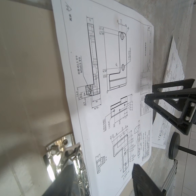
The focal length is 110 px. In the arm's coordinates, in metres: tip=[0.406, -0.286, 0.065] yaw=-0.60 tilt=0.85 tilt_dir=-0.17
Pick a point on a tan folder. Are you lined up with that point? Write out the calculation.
Tan folder: pixel (7, 67)
Going straight down, the gripper lands at: (72, 148)
Offset right in the picture: about -0.048 m
Offset up in the picture: about 0.077 m
Picture right, in the arm's axes = (cos(yaw), sin(yaw)) = (cos(-0.60), sin(-0.60)) = (0.825, -0.565)
Picture up, in the arm's axes = (-sin(yaw), cos(yaw)) = (0.565, 0.825)
Move = offset right * picture right + offset up * picture up = -0.048 * (0.825, -0.565) + 0.077 * (0.565, 0.825) = (0.004, 0.091) m
New position = tip + move = (0.406, -0.286) + (0.004, 0.091) = (0.410, -0.195) m
Distance to move = sqrt(0.004^2 + 0.091^2) = 0.091 m
Lined up (within 0.02 m)? 0.091 >= 0.02, so no
